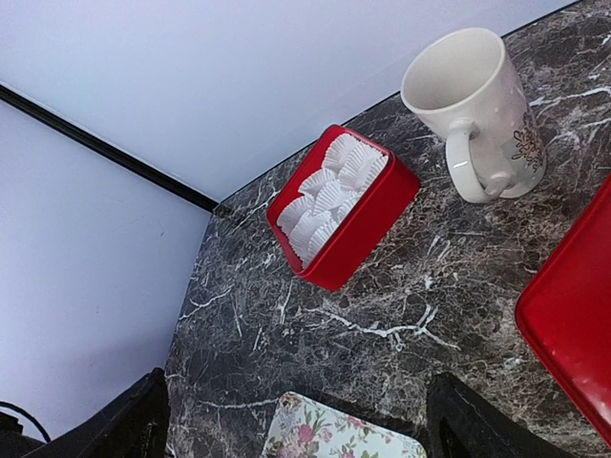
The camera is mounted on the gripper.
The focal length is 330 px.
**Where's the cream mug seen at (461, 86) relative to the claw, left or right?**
Right, as far as I can tell.

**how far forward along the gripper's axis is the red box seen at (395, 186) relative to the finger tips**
I'd say 27.7 centimeters.

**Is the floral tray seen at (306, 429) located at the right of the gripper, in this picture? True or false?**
True.

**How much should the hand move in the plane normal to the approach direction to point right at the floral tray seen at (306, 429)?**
Shift 1.1 centimeters right and 26.3 centimeters down.

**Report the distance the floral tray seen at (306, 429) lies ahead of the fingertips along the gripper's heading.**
Around 13.6 centimeters forward.

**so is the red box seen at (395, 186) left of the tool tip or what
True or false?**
False.

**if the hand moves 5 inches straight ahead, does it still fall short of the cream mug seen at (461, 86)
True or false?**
True.

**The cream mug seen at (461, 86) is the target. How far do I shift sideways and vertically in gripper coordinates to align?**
Move the gripper 14.3 centimeters right and 9.6 centimeters up.

